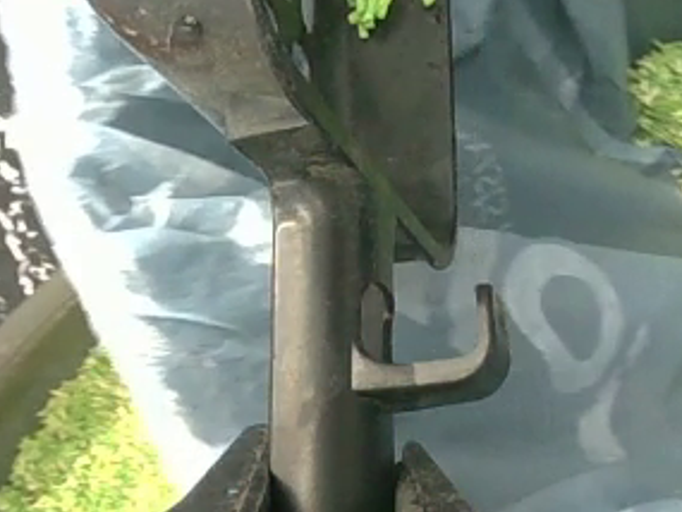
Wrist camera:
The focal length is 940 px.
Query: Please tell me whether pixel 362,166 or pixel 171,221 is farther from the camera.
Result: pixel 171,221
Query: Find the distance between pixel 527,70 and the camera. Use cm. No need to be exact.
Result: ~32 centimeters
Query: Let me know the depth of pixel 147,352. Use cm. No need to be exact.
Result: ~17 centimeters
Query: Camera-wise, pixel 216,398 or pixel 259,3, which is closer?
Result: pixel 259,3
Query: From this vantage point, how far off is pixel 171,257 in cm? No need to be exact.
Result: ~18 centimeters
